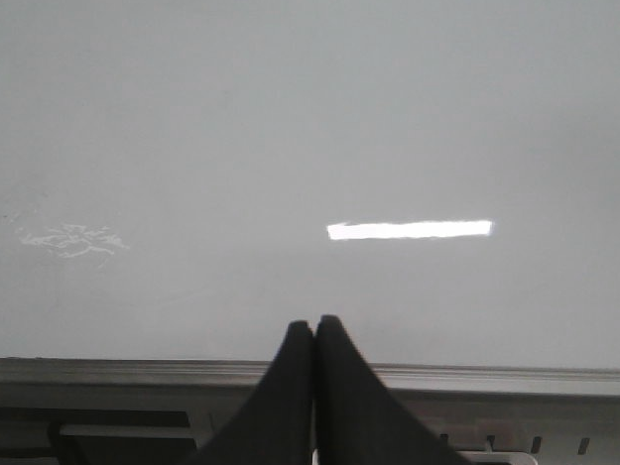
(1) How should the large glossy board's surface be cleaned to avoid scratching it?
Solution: Wipe gently with a soft cloth.
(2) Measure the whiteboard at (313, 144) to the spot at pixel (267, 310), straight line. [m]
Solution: 0.129
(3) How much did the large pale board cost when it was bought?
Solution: Can't tell from the photo.
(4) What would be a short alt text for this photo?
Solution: Dark gripper in front of a pale board.
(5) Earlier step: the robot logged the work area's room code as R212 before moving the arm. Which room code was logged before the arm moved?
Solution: R212
